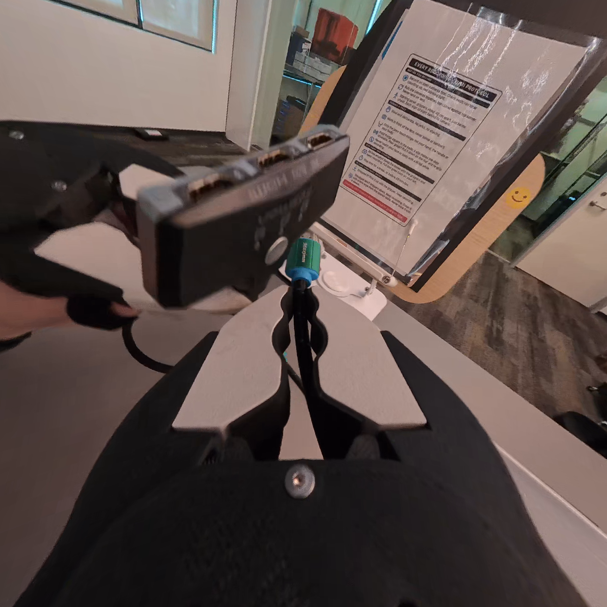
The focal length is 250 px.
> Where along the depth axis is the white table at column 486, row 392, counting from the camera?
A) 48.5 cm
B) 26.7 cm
A
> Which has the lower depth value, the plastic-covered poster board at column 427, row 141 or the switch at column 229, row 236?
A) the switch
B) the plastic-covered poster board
A
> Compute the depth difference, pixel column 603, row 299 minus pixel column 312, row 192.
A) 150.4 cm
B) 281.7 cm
B
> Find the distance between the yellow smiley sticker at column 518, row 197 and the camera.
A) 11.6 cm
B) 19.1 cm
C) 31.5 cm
C
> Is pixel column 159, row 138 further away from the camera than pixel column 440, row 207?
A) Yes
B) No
A
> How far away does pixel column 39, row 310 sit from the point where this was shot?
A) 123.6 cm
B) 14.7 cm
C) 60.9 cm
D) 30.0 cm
B
